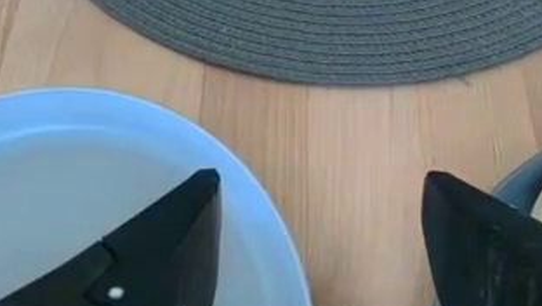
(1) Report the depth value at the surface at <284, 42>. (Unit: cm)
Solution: 25.0 cm.
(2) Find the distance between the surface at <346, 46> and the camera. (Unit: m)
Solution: 0.250 m.
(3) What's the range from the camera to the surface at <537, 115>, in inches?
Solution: 9.3 in.
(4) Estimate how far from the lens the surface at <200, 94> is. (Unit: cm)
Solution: 24.2 cm.
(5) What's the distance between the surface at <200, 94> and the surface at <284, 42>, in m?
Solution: 0.044 m.
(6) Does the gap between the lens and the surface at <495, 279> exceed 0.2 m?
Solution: No.
